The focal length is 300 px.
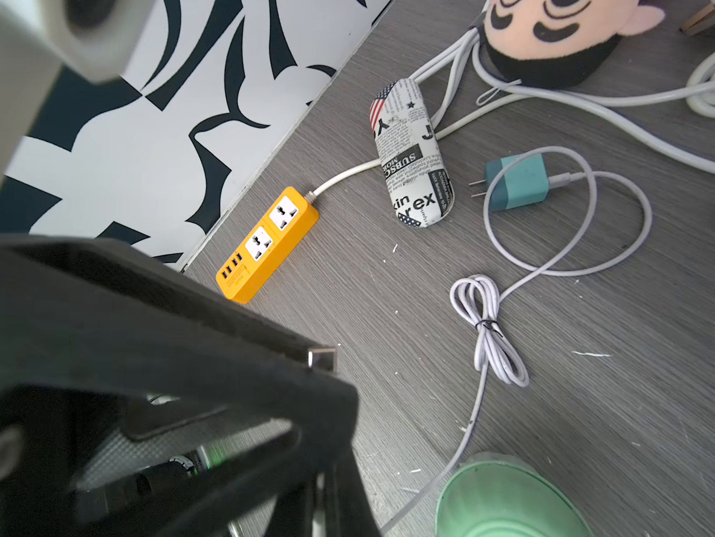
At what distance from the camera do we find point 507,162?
0.967ft

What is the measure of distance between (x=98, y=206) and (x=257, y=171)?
234 millimetres

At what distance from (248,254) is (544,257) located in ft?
1.052

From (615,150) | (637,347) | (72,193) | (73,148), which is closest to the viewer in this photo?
(637,347)

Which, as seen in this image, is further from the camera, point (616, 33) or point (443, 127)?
point (443, 127)

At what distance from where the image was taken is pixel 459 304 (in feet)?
1.008

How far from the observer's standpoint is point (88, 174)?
1.126 ft

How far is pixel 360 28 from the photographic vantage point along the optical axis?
1.562ft

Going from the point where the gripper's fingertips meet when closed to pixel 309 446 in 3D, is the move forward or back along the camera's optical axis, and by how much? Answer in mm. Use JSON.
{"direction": "back", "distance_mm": 28}

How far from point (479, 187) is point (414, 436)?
0.239 meters

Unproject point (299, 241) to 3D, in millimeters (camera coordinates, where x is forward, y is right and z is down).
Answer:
(391, -80, -33)

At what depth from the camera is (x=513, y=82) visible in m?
0.327

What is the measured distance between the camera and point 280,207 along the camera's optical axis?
14.72 inches

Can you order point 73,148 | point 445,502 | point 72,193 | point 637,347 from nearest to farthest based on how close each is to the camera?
1. point 445,502
2. point 637,347
3. point 73,148
4. point 72,193

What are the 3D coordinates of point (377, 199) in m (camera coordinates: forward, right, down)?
(0.370, 0.021, -0.078)

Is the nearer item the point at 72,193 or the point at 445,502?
the point at 445,502

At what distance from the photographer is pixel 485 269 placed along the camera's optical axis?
1.007ft

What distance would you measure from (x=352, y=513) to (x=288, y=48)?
1.656 ft

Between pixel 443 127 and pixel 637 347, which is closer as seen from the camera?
pixel 637 347

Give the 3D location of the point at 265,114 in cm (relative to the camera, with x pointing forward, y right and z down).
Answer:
(45.6, -14.6, -22.3)

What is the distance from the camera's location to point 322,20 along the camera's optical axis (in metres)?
0.433

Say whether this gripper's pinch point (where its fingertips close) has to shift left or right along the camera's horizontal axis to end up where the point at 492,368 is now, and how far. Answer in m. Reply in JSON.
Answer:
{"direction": "right", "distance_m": 0.129}

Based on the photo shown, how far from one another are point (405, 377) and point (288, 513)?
0.844 feet

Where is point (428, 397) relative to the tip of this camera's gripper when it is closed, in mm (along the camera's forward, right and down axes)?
(201, 76, 63)

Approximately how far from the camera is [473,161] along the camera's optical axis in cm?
33.6

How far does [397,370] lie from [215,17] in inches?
16.99

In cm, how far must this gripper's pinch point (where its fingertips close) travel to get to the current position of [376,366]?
23.2
